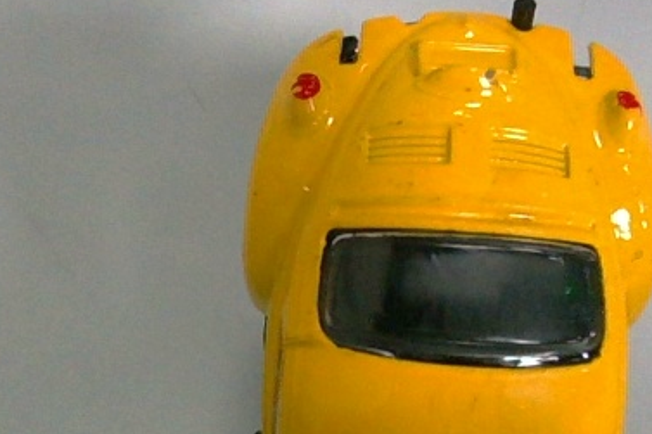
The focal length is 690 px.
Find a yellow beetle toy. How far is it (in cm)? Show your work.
Position in the image: (453, 367)
Edge pixels: (265, 351), (628, 351)
Size in the image = 628 − 265 = 363 px
Real size ≈ 3.8 cm
Distance from the camera = focal length × real size ÷ size in the image = 690 × 3.8 ÷ 363 = 7.2 cm
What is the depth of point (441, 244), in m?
0.067
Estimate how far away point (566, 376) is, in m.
0.068
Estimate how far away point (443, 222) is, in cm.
6.7
